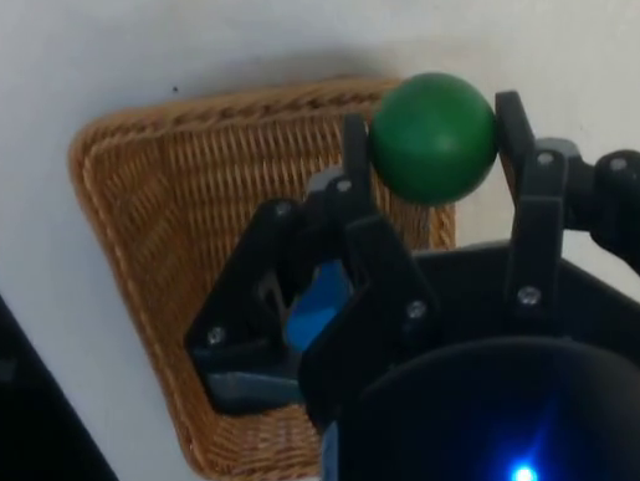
[INFO] farther from lens, the spot at pixel (x=25, y=368) or the spot at pixel (x=288, y=25): the spot at pixel (x=25, y=368)
[INFO] dist the spot at pixel (x=288, y=25) to the spot at pixel (x=77, y=168): 5.2 inches
[INFO] the spot at pixel (x=241, y=460)–the spot at pixel (x=429, y=32) distance: 12.7 inches
[INFO] closer: the spot at pixel (x=158, y=194) or the spot at pixel (x=241, y=460): the spot at pixel (x=158, y=194)
[INFO] the spot at pixel (x=429, y=32) range from camera: 15.7 inches
[INFO] closer to camera (the spot at pixel (x=92, y=288) vs the spot at pixel (x=77, y=168)): the spot at pixel (x=77, y=168)
